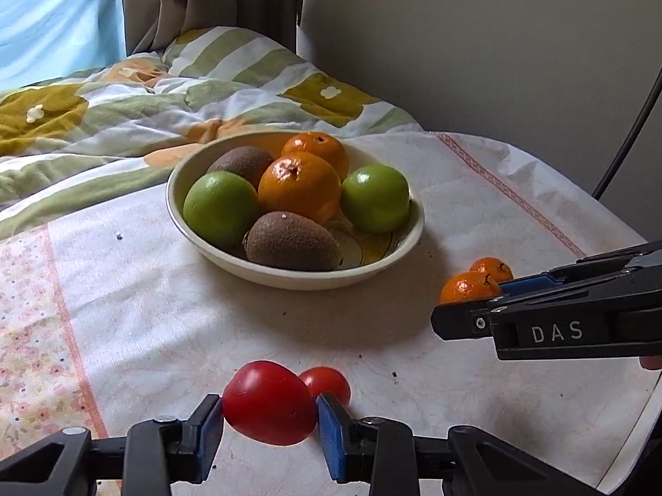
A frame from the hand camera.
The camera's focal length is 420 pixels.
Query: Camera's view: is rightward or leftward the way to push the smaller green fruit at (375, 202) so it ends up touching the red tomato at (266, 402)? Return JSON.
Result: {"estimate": "leftward"}
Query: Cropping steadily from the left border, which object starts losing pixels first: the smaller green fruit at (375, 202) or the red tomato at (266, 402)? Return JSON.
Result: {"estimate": "the red tomato"}
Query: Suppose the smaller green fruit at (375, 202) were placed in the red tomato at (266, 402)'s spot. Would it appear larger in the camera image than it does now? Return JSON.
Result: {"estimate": "yes"}
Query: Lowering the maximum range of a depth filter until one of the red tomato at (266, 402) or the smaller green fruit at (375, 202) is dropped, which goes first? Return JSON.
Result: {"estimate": "the smaller green fruit"}
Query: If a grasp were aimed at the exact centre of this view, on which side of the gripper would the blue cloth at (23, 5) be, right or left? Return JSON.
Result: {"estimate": "left"}
